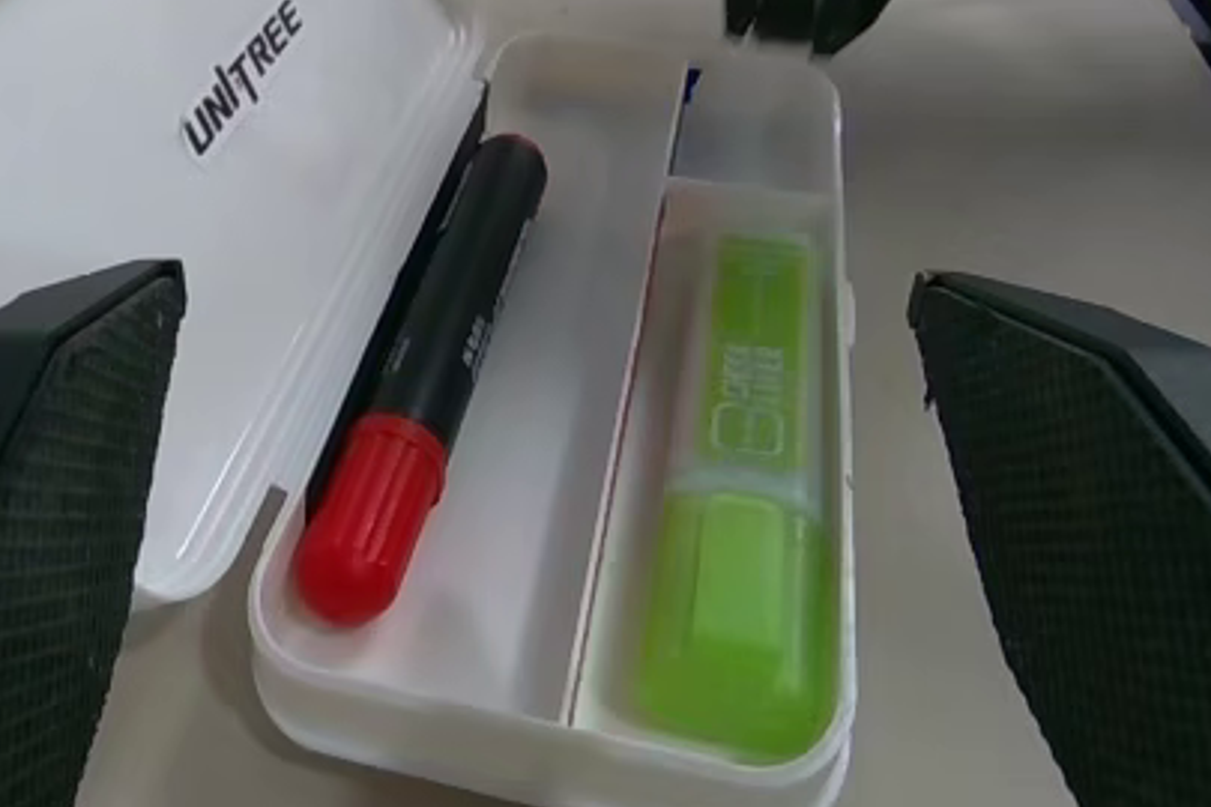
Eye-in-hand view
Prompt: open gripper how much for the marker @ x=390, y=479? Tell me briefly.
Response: 1.6cm wide.

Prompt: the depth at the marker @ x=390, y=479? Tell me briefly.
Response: Around 18.6cm.

